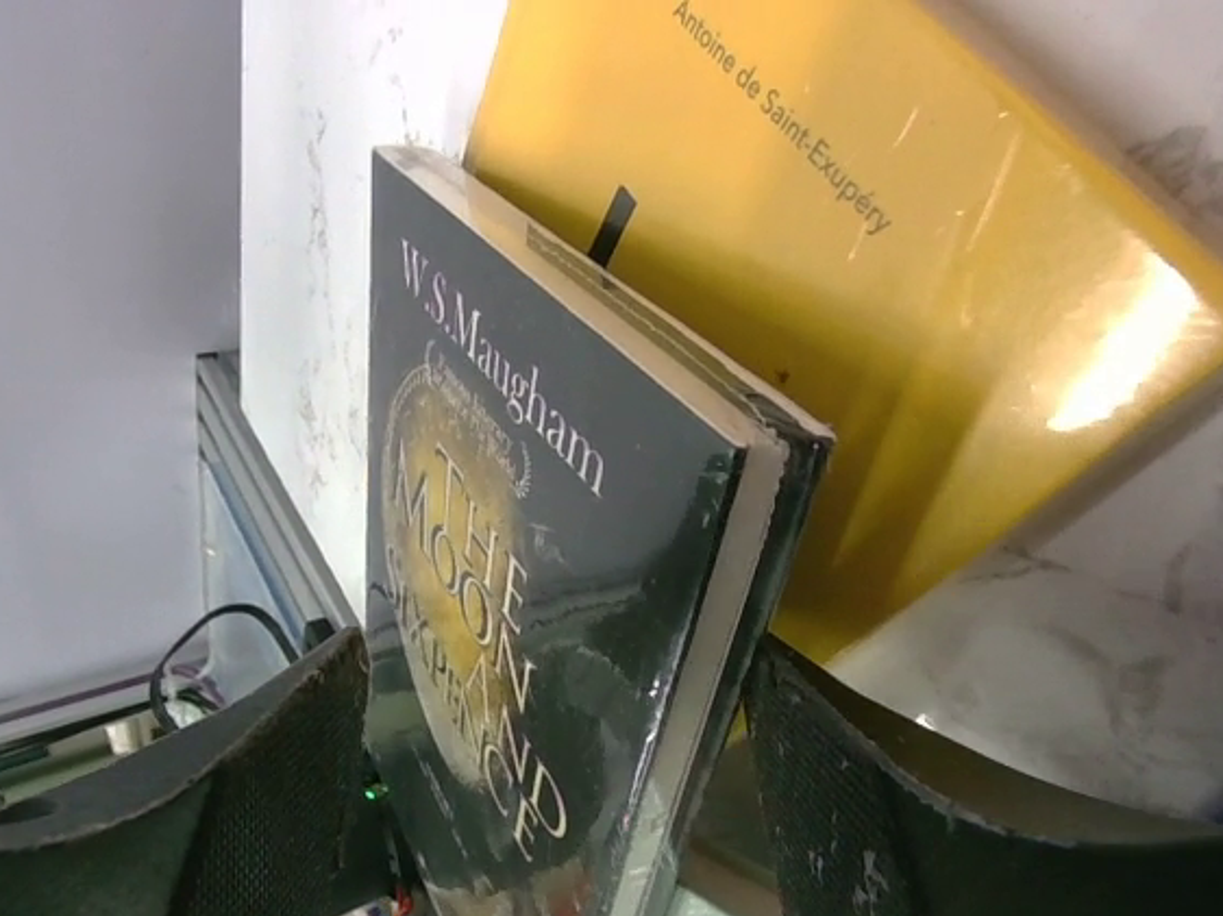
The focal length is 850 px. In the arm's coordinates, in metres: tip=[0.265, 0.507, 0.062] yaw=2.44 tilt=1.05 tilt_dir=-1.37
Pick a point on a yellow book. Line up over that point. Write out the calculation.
Yellow book: pixel (869, 216)
Going straight down, the gripper lands at: (568, 637)
Offset right in the picture ≈ 0.032 m
Offset up in the picture ≈ 0.070 m
Picture right, in the arm's axes = (cos(yaw), sin(yaw)) = (cos(2.44), sin(2.44)) = (-0.764, 0.645)
Picture up, in the arm's axes = (-sin(yaw), cos(yaw)) = (-0.645, -0.764)
Move = offset right · picture right + offset up · picture up = 0.032 · (-0.764, 0.645) + 0.070 · (-0.645, -0.764) = (-0.070, -0.033) m
Goal = tip + move = (0.265, 0.507) + (-0.070, -0.033) = (0.195, 0.474) m
Length of the move = √((-0.070)² + (-0.033)²) = 0.077 m
Lined up before moving (within 0.02 m)? 0.077 ≥ 0.02, so no
